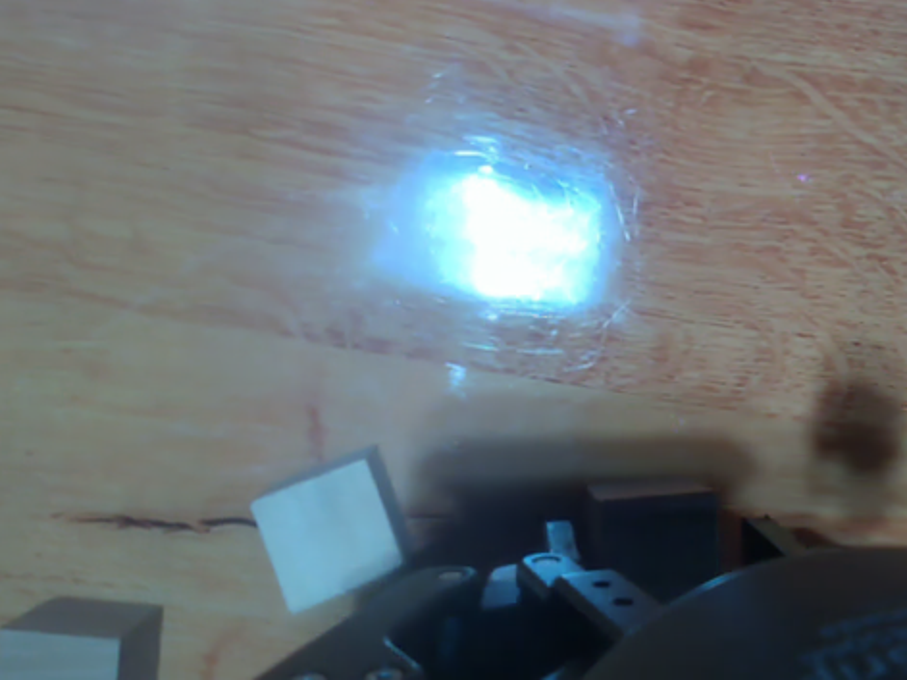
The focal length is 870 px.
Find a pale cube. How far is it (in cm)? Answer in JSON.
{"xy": [332, 534], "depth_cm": 21.5}
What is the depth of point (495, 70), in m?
0.248
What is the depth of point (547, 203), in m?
0.248
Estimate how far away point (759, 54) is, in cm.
25.1
